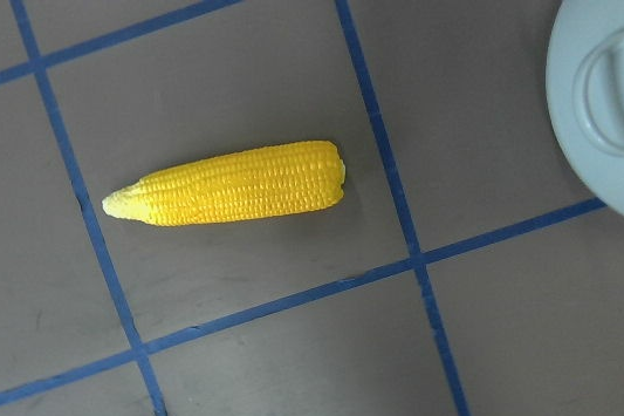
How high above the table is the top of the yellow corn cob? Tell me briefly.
It reaches 1.8 inches.
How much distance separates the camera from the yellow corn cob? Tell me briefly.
Depth: 15.1 inches.
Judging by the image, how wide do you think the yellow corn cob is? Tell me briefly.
1.8 inches
